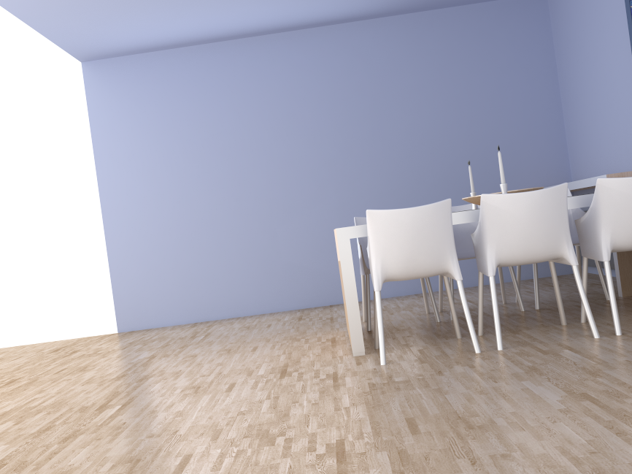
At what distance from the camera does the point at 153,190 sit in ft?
20.8

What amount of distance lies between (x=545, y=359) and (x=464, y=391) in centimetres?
57

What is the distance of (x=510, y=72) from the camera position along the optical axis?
20.6ft

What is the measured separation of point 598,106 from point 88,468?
492 centimetres

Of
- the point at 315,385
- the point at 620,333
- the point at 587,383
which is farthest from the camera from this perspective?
the point at 620,333

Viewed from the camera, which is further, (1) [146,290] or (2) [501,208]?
(1) [146,290]

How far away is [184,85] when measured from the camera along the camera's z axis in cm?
632

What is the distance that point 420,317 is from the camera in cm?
474

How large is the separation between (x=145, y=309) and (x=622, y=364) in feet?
15.4

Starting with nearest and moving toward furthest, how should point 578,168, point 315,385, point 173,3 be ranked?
point 315,385 < point 173,3 < point 578,168

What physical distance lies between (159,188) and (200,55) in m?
1.37

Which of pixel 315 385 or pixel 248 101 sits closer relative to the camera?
pixel 315 385

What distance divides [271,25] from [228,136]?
1121 mm

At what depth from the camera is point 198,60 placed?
6319mm

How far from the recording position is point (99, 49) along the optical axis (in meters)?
6.03

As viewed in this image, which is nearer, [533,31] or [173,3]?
[173,3]

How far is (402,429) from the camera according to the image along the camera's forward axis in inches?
87.1

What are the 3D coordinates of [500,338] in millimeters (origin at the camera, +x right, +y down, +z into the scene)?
(930, 513, 3294)

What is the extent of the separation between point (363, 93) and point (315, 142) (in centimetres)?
66

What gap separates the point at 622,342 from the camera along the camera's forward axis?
3.11 m

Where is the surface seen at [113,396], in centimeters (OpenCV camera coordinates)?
(-106, 84, 336)

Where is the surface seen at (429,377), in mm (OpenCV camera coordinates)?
(506, 626, 2904)

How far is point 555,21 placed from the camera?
20.1 ft
